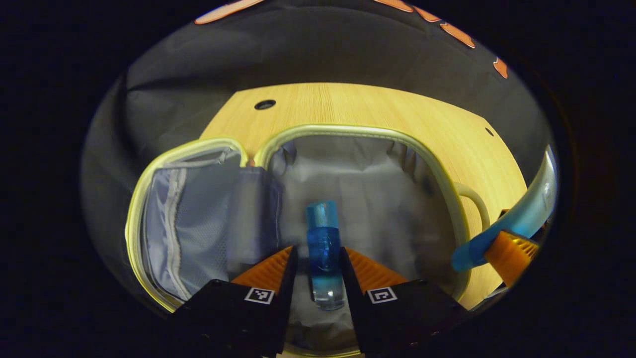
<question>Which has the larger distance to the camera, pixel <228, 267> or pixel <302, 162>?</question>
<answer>Pixel <302, 162>.</answer>
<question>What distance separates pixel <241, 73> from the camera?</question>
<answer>328 millimeters.</answer>
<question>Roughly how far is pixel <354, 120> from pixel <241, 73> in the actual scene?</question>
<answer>377 millimeters.</answer>
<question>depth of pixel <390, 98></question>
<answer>369 millimeters.</answer>
